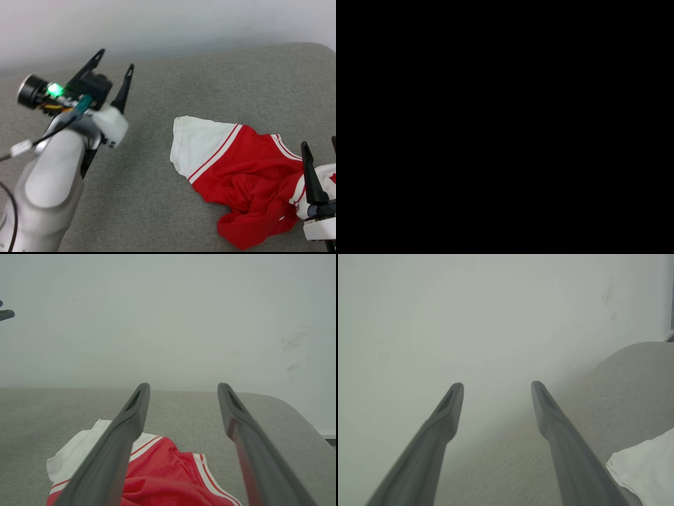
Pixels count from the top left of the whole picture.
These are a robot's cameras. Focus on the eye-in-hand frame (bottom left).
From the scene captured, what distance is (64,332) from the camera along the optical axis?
636 millimetres

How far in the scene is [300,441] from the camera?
0.30 meters

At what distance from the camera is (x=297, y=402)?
2.068ft

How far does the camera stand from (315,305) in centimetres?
49.1

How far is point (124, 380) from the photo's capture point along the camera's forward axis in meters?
0.68

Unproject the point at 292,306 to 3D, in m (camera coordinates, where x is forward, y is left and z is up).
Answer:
(0.502, -0.398, 0.237)

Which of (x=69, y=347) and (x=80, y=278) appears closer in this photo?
(x=80, y=278)

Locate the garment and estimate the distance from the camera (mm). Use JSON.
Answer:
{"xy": [168, 471], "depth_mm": 244}

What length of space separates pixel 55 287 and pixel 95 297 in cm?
13.8

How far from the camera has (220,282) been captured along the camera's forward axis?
0.51 metres

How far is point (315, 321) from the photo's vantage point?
1.669ft

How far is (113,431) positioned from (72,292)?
0.65 metres

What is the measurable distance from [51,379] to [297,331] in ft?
3.11

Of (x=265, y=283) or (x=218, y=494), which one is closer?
(x=218, y=494)

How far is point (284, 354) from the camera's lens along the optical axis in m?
0.56

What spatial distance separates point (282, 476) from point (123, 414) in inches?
2.72

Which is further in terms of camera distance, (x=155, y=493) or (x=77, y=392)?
(x=77, y=392)

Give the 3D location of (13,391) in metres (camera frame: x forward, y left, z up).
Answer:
(0.522, 0.452, -0.033)
